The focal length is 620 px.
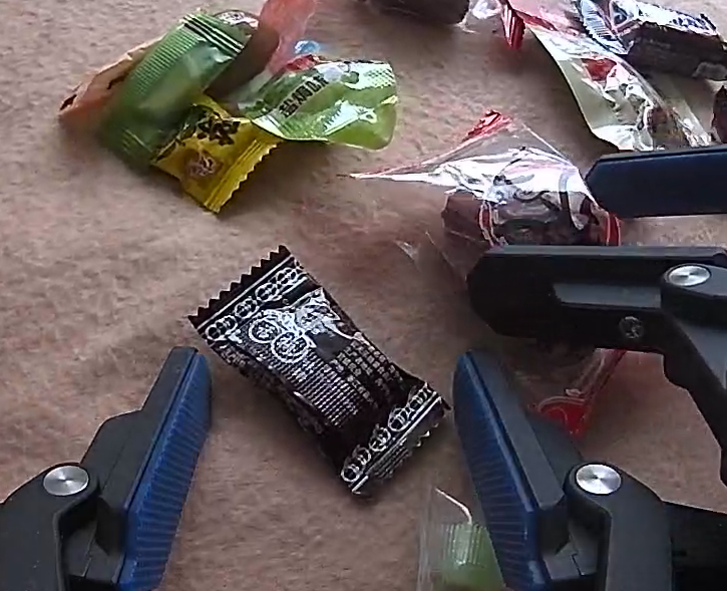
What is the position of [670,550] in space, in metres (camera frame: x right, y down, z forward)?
(0.037, 0.032, 0.064)

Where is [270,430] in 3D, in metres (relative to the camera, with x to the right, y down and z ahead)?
(-0.018, 0.027, 0.117)

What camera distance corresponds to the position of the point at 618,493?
0.074 m

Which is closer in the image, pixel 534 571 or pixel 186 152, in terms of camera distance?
pixel 534 571

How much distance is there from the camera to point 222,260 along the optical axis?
0.441 ft

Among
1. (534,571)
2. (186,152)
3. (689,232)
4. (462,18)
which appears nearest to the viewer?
(534,571)

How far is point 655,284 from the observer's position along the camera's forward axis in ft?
0.333

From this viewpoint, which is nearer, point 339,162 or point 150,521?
point 150,521

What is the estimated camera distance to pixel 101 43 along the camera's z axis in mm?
166

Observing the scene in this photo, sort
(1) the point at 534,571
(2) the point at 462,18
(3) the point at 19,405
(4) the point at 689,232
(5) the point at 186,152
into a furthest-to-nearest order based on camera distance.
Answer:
(2) the point at 462,18, (4) the point at 689,232, (5) the point at 186,152, (3) the point at 19,405, (1) the point at 534,571

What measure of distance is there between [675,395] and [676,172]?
6.1 cm

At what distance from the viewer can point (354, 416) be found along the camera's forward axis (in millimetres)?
116

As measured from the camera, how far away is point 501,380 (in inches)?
4.08

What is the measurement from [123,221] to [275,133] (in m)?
0.042

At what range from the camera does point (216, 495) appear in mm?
108

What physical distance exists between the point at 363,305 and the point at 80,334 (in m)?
0.061

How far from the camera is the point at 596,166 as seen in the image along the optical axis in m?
0.163

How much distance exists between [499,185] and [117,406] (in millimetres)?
96

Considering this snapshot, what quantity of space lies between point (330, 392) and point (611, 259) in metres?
0.058

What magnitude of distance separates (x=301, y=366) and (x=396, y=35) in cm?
12.8

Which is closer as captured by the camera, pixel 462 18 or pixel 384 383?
pixel 384 383

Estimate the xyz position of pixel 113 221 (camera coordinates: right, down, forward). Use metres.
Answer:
(-0.058, -0.016, 0.134)

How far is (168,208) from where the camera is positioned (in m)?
0.139
